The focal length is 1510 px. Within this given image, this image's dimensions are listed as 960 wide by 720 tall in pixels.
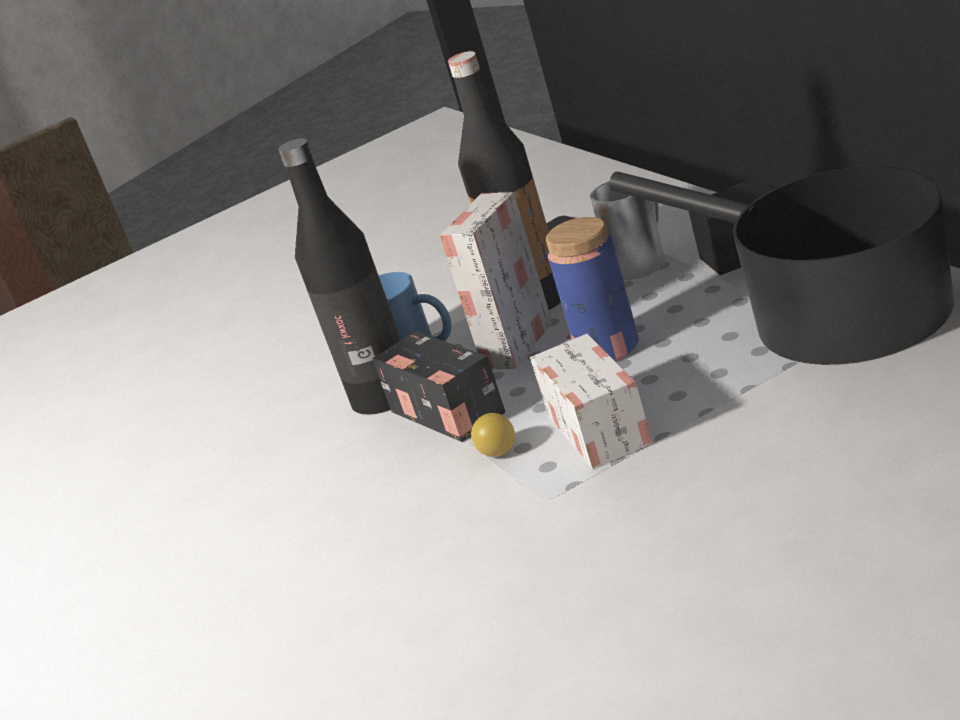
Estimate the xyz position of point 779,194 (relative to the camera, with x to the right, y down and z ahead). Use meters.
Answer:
(0.308, -0.170, 1.552)

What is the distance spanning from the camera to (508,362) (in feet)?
5.30

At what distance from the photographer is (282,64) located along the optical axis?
584.6 cm

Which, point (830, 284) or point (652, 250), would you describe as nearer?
point (830, 284)

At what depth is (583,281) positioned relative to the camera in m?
1.52

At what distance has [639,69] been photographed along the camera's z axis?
227.9 centimetres

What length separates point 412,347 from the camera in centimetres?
157.4

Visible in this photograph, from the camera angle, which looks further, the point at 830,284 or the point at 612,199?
the point at 612,199

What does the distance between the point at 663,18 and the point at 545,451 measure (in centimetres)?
93.0

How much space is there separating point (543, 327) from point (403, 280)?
16.8 cm

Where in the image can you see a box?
(497, 279)

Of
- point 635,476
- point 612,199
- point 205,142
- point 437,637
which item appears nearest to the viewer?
point 437,637

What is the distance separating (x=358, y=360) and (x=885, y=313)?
0.54 meters

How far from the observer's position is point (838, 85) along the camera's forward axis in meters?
1.89

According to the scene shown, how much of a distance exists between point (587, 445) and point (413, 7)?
515.5cm

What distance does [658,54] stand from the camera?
87.18 inches

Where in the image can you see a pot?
[841, 290]

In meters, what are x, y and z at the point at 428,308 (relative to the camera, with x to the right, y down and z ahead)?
(-0.062, -0.062, 1.813)

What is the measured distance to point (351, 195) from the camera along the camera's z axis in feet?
7.30
